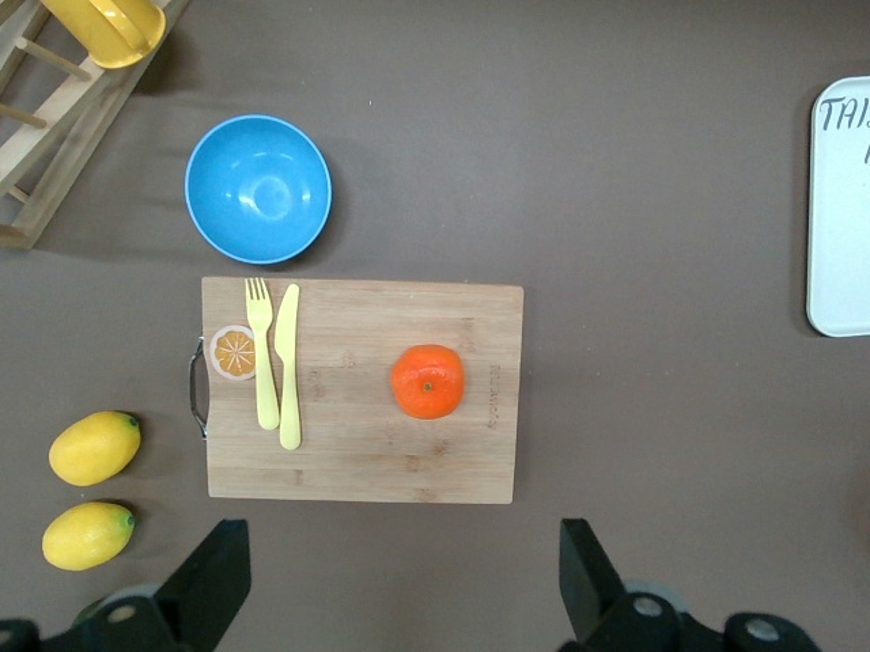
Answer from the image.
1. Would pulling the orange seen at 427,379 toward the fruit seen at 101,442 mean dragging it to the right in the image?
no
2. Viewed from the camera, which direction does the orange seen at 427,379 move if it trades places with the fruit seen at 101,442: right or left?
left
